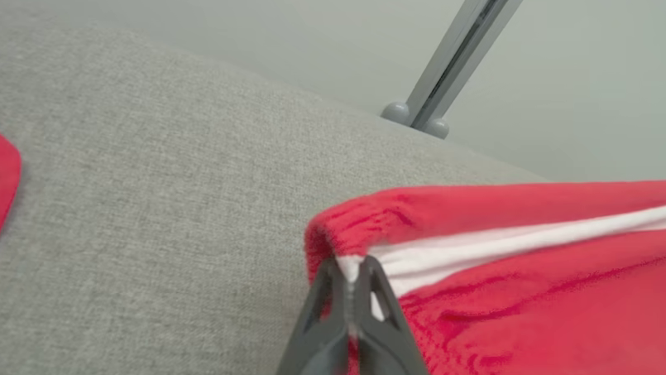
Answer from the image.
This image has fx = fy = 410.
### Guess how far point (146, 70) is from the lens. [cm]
about 22.9 cm

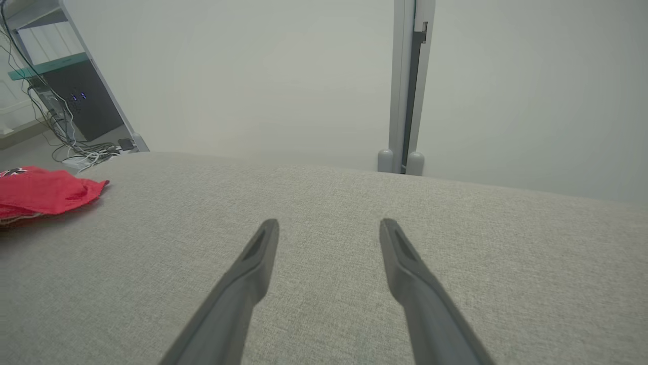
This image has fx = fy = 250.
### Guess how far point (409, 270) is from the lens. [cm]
about 7.9 cm

